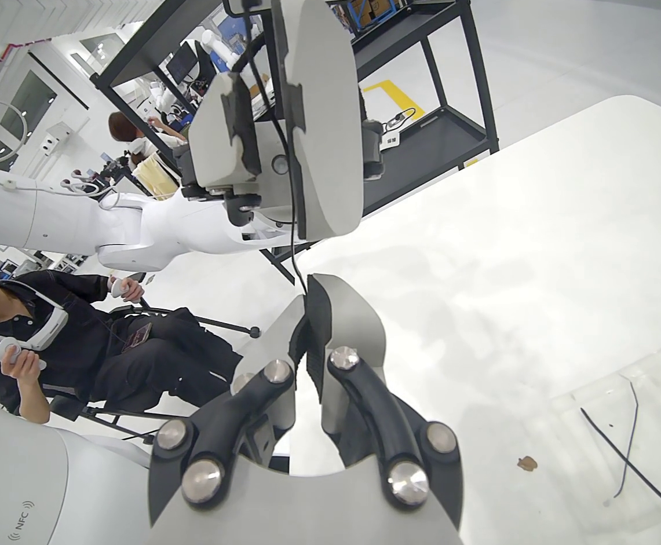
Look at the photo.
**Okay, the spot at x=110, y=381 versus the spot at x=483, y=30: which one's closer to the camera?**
The spot at x=110, y=381.

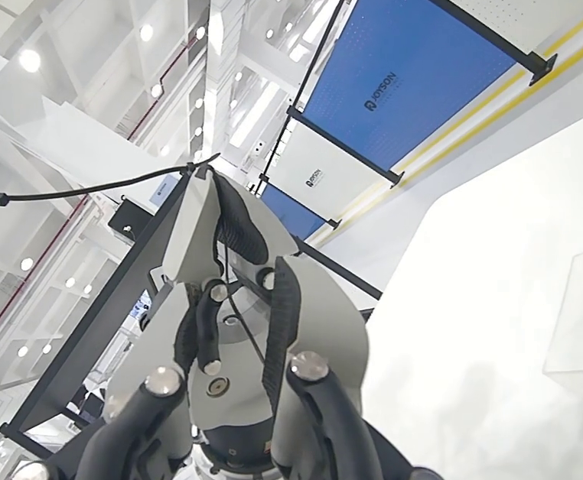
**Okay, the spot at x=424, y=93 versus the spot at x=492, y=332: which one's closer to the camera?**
The spot at x=492, y=332.

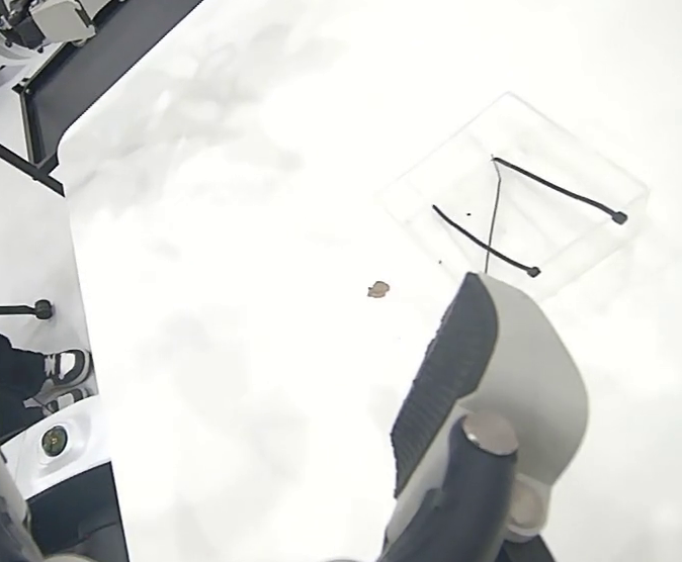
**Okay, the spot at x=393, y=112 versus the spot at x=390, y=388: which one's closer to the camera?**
The spot at x=390, y=388.

